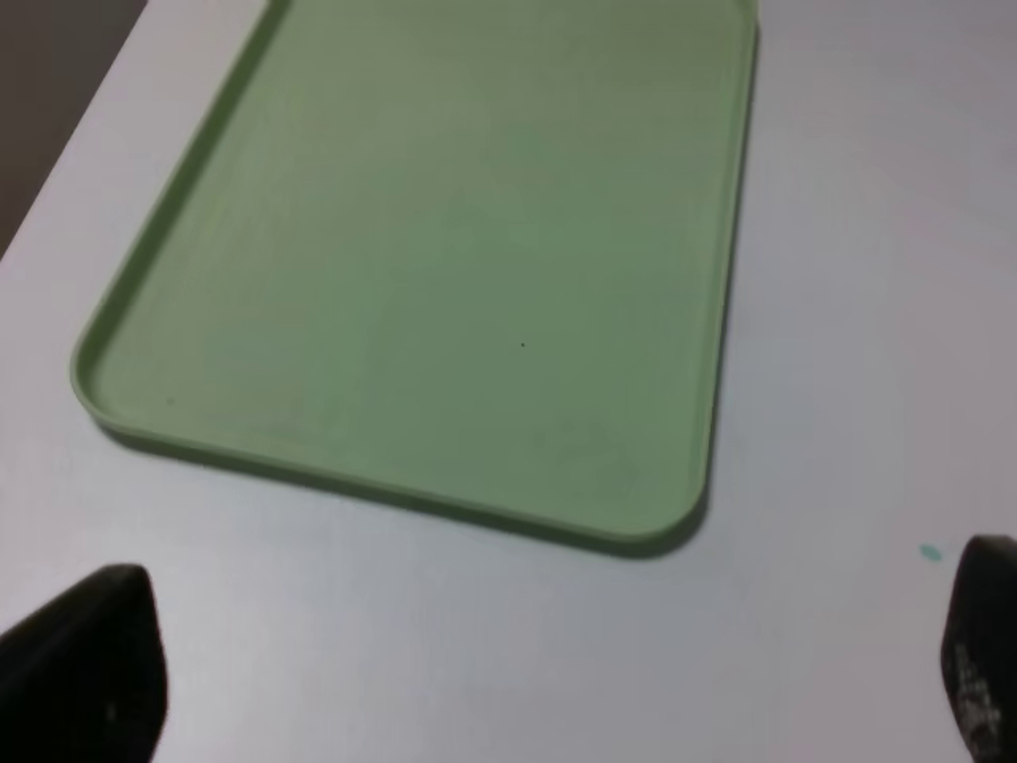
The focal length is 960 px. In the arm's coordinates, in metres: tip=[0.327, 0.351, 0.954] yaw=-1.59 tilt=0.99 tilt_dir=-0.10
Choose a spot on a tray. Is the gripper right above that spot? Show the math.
Tray: at (447, 271)
Where the gripper would land: below the picture
Offset right in the picture ≈ -0.007 m
Offset up in the picture ≈ 0.245 m
Picture right, in the arm's axes = (cos(yaw), sin(yaw)) = (cos(-1.59), sin(-1.59)) = (-0.019, -1.000)
Picture up, in the arm's axes = (-sin(yaw), cos(yaw)) = (1.000, -0.019)
Move = offset right * picture right + offset up * picture up = -0.007 * (-0.019, -1.000) + 0.245 * (1.000, -0.019) = (0.245, 0.002) m
Target = tip + move = (0.327, 0.351) + (0.245, 0.002) = (0.572, 0.353) m
Distance to move = sqrt(0.245^2 + 0.002^2) = 0.245 m
Lined up (within 0.02 m)? 0.245 >= 0.02, so no
